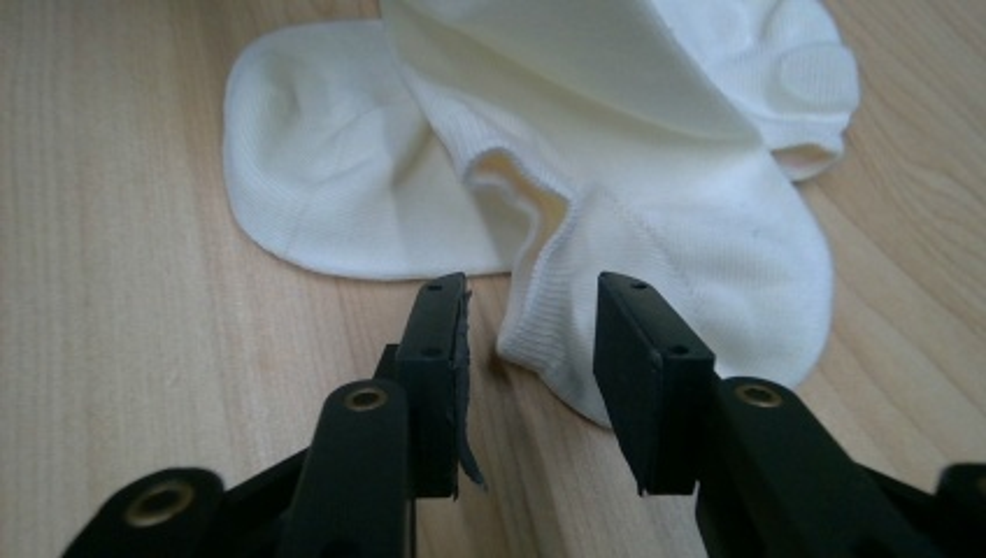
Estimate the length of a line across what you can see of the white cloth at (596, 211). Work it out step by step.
True size ≈ 12.6 cm
Edges: (236, 211), (805, 211)
Size in the image = 805 - 236 = 569 px
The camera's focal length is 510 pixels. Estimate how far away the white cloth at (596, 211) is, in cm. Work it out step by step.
Distance from the camera = focal length * true size / size in the image = 510 * 12.6 / 569 = 11.3 cm
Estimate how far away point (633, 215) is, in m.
0.10
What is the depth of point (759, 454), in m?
0.06
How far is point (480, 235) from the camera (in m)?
0.11
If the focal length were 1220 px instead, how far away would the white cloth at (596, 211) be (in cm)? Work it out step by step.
Distance from the camera = focal length * true size / size in the image = 1220 * 12.6 / 569 = 27.0 cm
